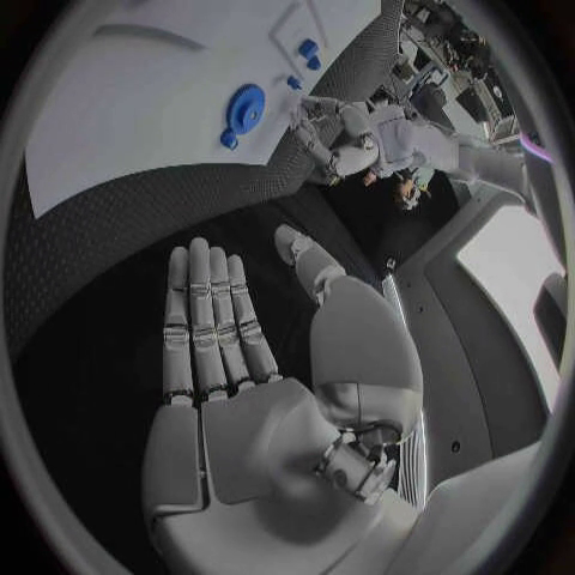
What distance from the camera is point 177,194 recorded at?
190mm

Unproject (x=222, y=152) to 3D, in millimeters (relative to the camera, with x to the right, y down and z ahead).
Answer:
(-93, -159, 200)

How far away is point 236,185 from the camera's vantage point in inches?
12.02

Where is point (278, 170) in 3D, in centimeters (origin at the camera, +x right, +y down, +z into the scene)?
(-1.7, -26.1, 41.4)

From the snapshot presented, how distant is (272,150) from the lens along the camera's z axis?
305 millimetres

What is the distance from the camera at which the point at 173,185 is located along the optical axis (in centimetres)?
17.1

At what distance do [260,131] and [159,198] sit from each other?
18.3 cm

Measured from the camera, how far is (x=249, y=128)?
18.1 centimetres

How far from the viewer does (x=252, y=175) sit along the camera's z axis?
1.071 ft

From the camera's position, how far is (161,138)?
107 mm

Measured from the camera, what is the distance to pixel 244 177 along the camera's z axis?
1.018 feet

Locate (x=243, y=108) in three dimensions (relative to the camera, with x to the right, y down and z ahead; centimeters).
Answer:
(-5.1, -17.7, 15.1)

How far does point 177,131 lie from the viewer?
0.388 ft
